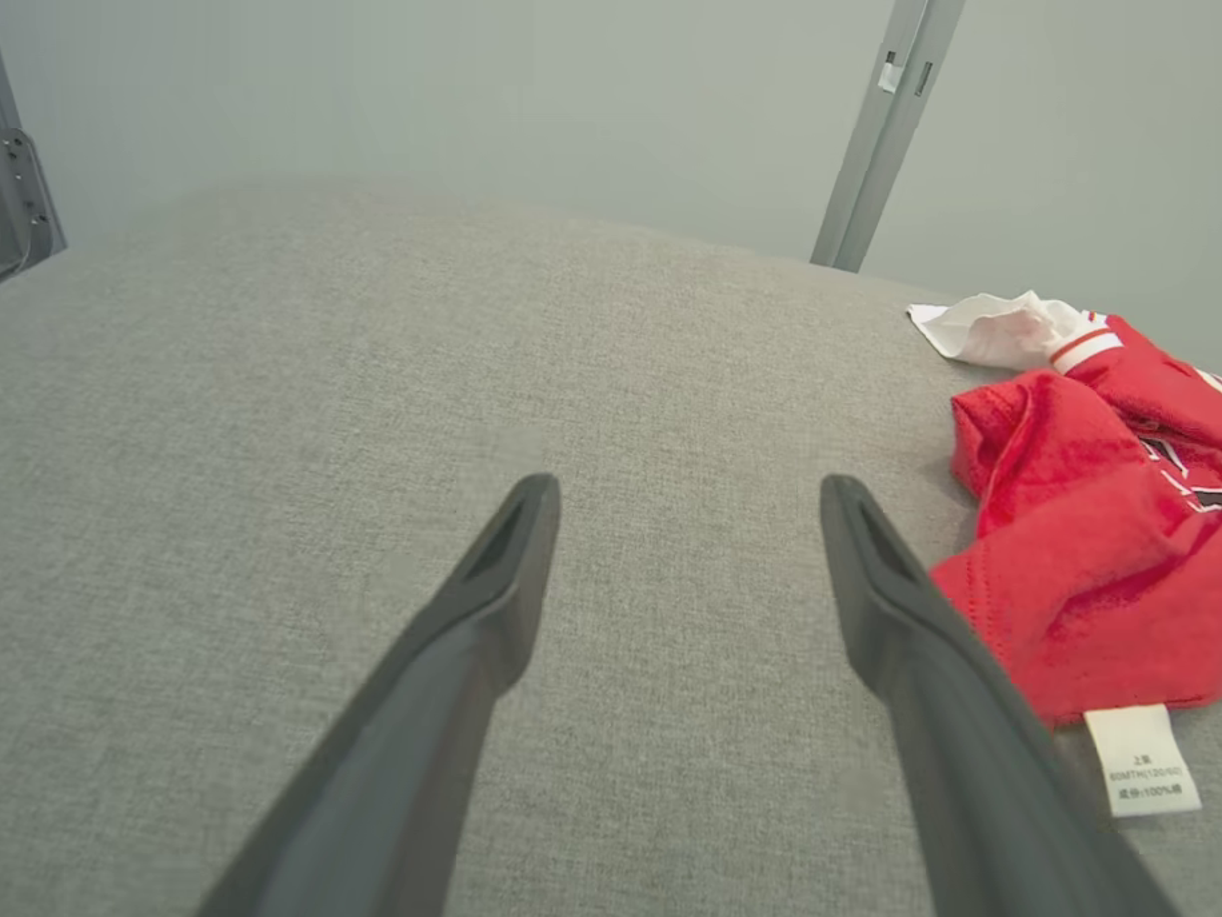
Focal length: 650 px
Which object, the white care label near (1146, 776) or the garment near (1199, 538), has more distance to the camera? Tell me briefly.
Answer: The garment lies farther out.
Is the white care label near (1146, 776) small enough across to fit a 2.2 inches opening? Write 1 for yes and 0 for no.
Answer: 1
